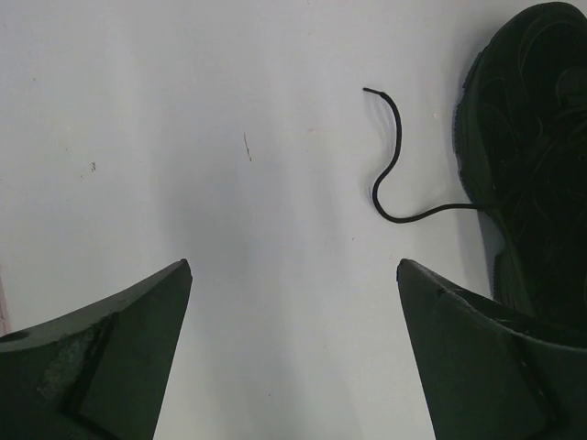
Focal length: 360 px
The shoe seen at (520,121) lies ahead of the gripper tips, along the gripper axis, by 140 mm.
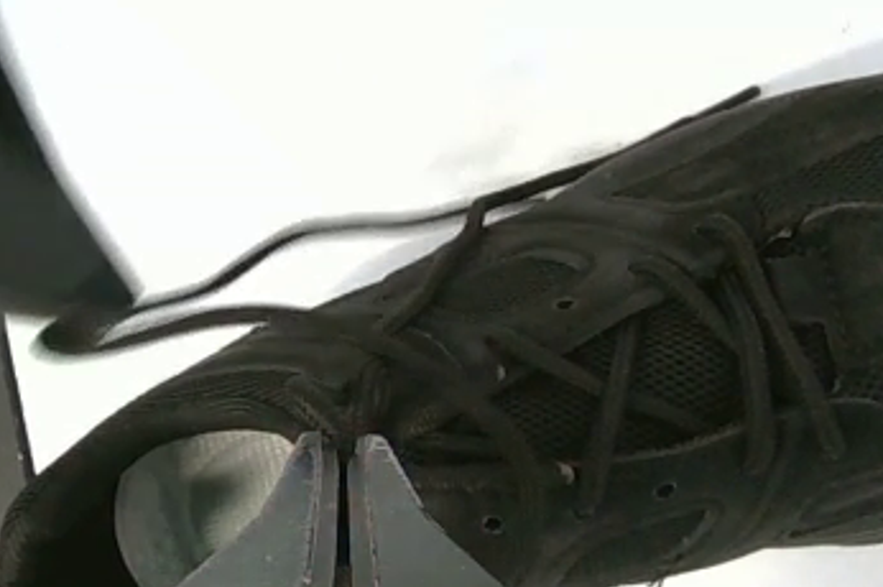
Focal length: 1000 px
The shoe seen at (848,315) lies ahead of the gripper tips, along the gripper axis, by 34 mm.
